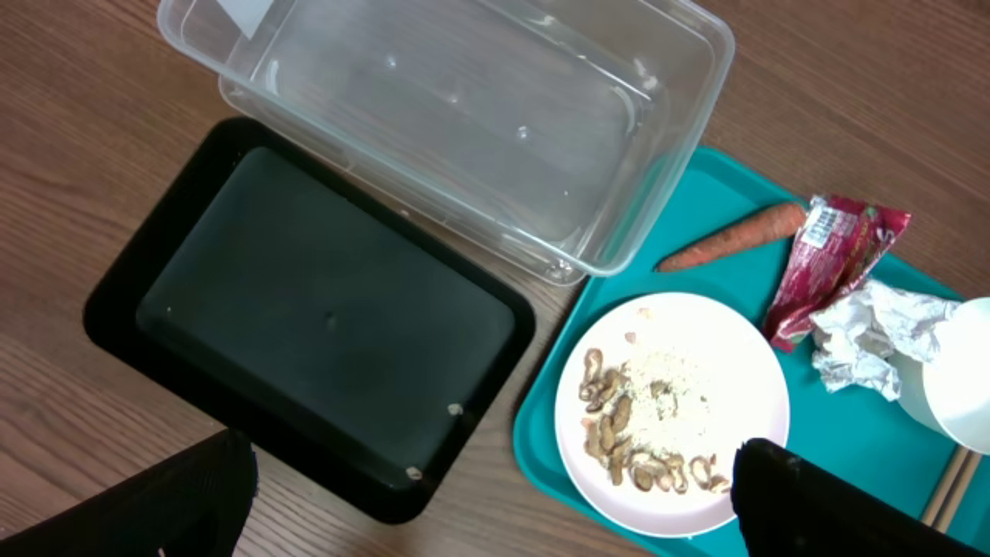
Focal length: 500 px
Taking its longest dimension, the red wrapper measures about 12 cm.
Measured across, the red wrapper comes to 6 cm.
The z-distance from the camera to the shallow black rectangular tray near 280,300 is 38 cm.
